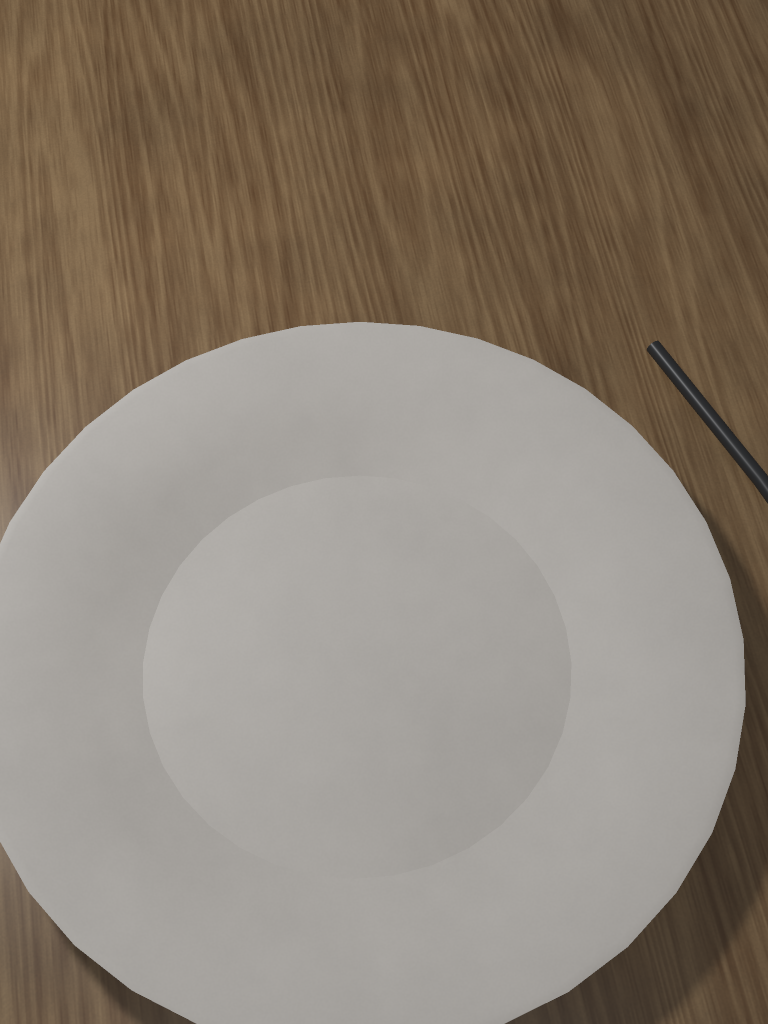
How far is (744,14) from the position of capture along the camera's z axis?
0.586 meters

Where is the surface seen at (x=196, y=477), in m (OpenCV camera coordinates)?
(-0.064, -0.012, 0.473)

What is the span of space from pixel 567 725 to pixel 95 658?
152 mm

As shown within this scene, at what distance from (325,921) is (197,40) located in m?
0.371

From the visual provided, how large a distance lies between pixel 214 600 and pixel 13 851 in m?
0.104

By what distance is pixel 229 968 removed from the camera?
0.390 metres

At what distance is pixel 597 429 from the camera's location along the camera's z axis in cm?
46.7

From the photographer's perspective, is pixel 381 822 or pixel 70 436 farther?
pixel 70 436

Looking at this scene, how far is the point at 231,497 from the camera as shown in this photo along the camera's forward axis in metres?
0.473

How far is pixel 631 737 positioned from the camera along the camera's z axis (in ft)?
1.399

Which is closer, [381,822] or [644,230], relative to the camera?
[381,822]

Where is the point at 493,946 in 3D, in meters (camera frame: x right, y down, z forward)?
(0.031, 0.124, 0.393)

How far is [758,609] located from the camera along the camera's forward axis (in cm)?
45.8

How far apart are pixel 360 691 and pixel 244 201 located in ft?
0.692

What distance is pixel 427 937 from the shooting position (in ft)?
1.308

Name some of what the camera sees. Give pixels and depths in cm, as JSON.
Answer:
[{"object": "plate", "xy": [361, 682], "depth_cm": 44.3}]

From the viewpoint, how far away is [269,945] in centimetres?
39.7

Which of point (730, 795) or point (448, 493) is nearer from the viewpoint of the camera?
point (730, 795)
